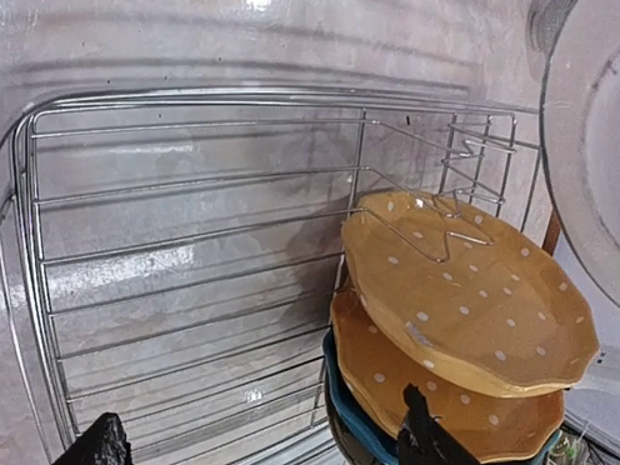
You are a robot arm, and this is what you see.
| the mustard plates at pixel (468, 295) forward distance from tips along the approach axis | 14cm. |
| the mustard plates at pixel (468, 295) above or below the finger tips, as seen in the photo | Above. |
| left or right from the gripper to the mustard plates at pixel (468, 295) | Right. |
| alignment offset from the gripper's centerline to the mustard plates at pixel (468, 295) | Right by 13cm, down by 7cm. |
